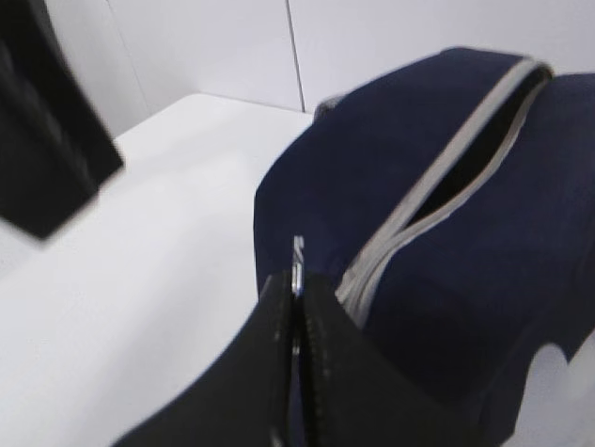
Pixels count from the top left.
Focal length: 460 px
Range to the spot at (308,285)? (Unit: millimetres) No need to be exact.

The range from the camera to the spot at (308,285) is 108 millimeters.

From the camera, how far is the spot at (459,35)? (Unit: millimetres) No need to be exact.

The distance from the camera to the spot at (459,35) is 515 millimeters.

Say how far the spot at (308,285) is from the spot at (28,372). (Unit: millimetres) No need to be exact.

The real-world distance between the spot at (308,285) and the spot at (28,372) is approximately 408 millimeters.

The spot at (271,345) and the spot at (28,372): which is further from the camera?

In terms of distance to the camera, between the spot at (271,345) and the spot at (28,372) the larger belongs to the spot at (28,372).

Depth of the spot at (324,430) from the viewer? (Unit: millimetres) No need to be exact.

From where the picture was taken, the spot at (324,430) is about 61 millimeters away.

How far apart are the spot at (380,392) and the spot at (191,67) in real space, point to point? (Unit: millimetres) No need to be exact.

distance from the spot at (380,392) to the spot at (191,67) is roughly 825 millimeters

